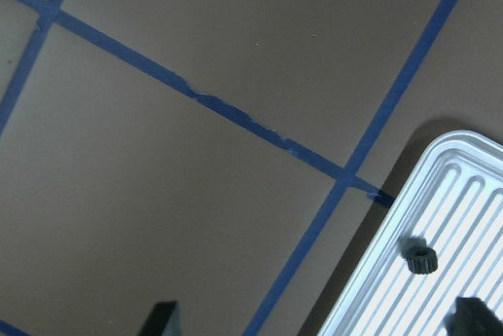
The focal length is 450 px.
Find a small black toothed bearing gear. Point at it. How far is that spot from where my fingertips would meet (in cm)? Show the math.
Where the fingertips would meet: pixel (314, 310), depth ≈ 16.0 cm
Small black toothed bearing gear: pixel (420, 258), depth ≈ 31.8 cm
Ahead = object depth - fingertip depth = 31.8 - 16.0 = 15.8 cm
Right of the fingertips ≈ 8.6 cm
Down from the fingertips ≈ 2.1 cm
Distance = √(ahead² + right² + down²) = √(15.8² + 8.6² + 2.1²) = 18.1 cm
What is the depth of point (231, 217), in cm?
33.5
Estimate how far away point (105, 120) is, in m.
0.33
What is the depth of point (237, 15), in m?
0.31
